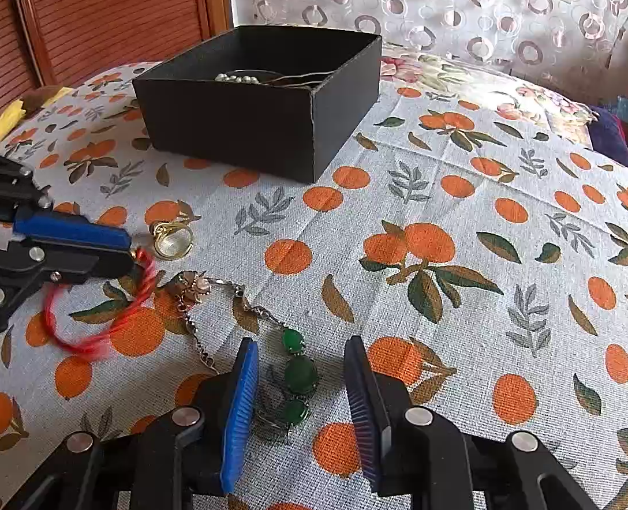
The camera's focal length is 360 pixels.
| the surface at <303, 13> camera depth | 181.9 centimeters |
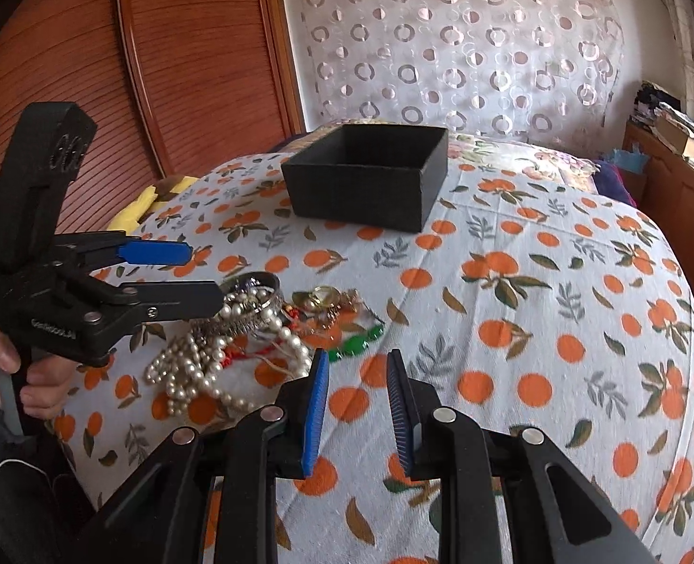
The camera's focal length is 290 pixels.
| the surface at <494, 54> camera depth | 127.6 centimeters |
